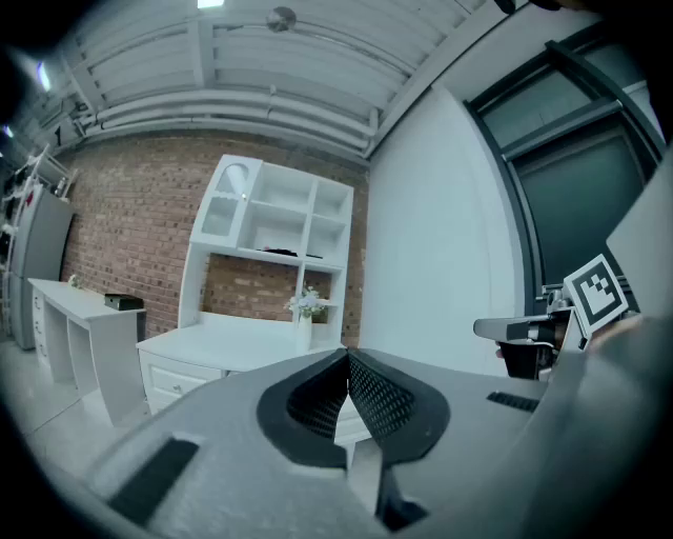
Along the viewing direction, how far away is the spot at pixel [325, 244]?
About 126.2 centimeters.
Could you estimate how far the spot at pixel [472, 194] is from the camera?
The depth is 58.4 centimeters.
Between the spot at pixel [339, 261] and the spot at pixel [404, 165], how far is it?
Roughly 92.6 centimeters in a straight line.
